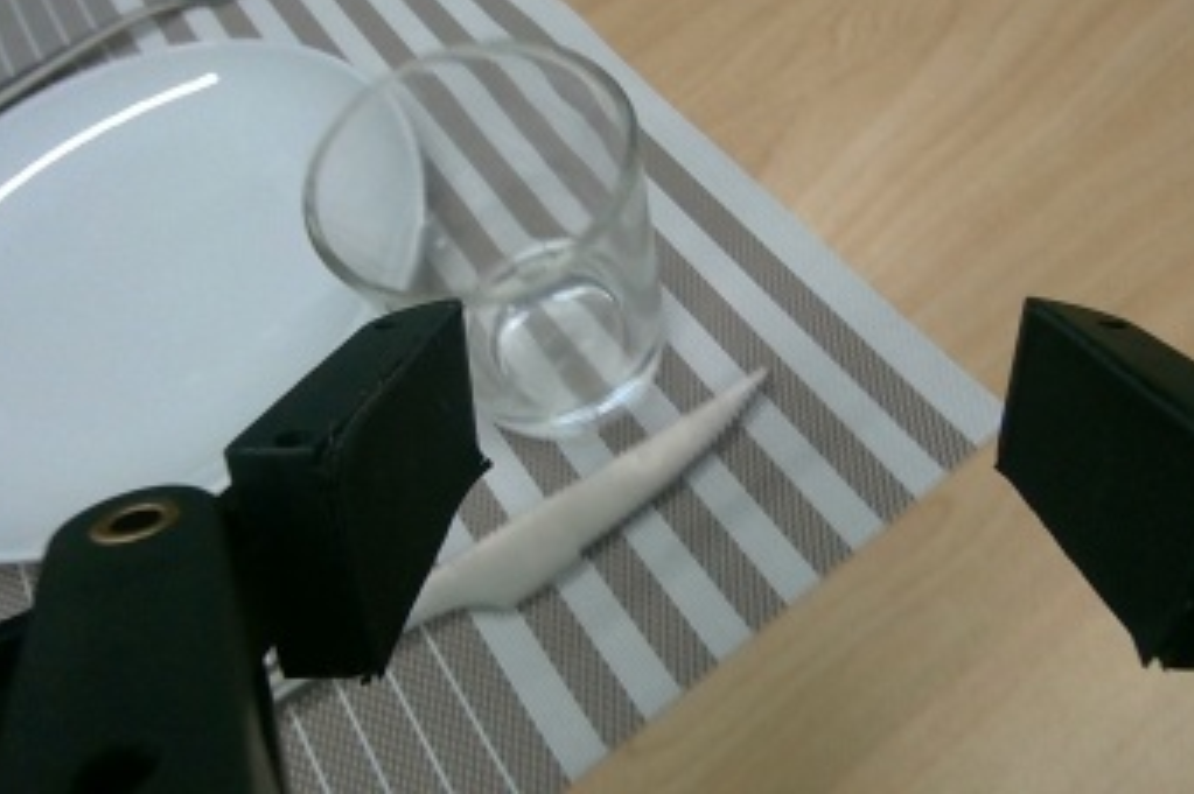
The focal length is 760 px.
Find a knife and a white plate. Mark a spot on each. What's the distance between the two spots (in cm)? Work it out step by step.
Knife: at (488, 578), depth ≈ 20.4 cm
White plate: at (152, 306), depth ≈ 26.2 cm
Difference in the image plane ≈ 15.5 cm
Depth difference = 26.2 - 20.4 = 5.8 cm
Total distance = sqrt(difference in the image plane^2 + depth difference^2) = sqrt(15.5^2 + 5.8^2) = 16.5 cm
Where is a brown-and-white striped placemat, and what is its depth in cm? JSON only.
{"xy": [519, 690], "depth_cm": 19.4}
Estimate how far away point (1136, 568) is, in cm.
8.3
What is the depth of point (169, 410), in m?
0.242
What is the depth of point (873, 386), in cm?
22.2
